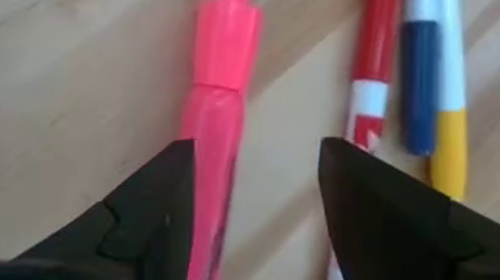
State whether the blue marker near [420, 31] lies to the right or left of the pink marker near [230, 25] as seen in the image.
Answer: Right.
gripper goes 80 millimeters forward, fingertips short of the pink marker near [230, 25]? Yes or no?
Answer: No.
